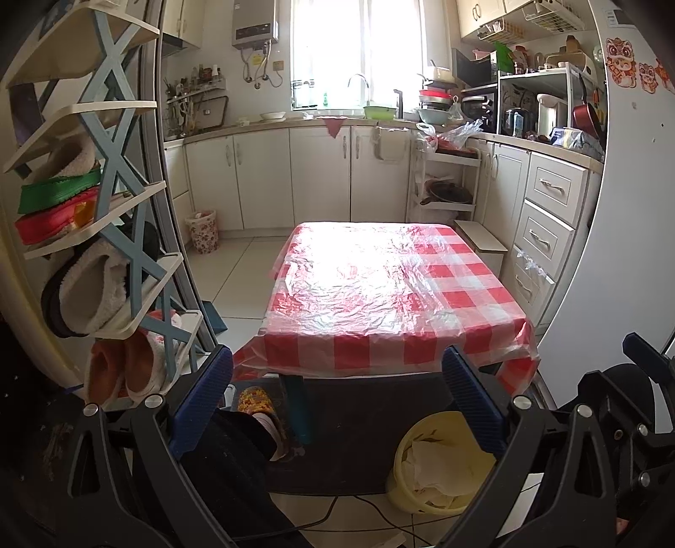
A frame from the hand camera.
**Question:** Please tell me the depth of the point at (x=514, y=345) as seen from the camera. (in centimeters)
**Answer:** 37.0 cm

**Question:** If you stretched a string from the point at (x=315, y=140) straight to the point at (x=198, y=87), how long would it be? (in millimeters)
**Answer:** 1216 mm

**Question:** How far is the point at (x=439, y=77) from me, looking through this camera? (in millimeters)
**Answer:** 1382 mm

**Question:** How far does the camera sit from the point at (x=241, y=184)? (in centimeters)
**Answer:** 155.5 cm

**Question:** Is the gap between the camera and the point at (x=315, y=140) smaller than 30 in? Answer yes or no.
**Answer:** no

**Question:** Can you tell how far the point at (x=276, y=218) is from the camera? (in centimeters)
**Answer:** 169.6 cm

